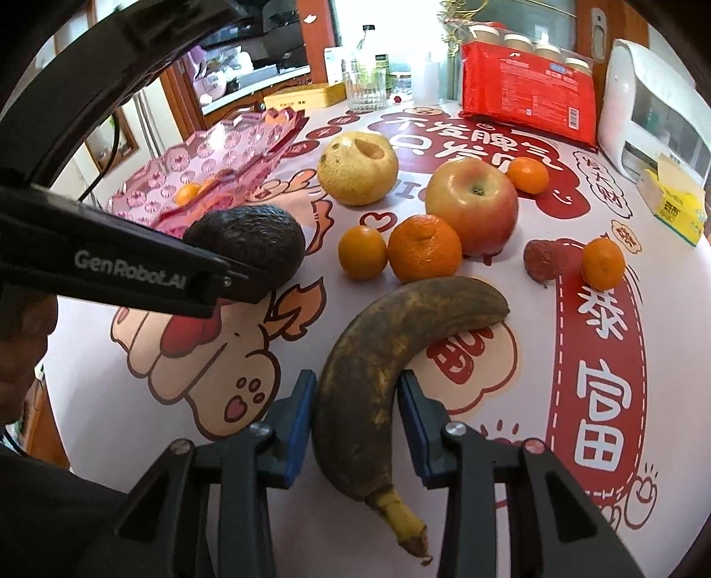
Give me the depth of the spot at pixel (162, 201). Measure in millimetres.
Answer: Roughly 271 mm.
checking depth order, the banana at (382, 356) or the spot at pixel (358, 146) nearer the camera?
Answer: The banana at (382, 356).
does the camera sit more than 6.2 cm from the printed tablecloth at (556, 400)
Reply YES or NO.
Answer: YES.
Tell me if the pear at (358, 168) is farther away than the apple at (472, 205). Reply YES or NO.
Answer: YES.
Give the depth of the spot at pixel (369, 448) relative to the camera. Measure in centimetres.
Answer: Roughly 9.0 cm.
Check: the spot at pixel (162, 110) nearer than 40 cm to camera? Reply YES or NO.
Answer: NO.
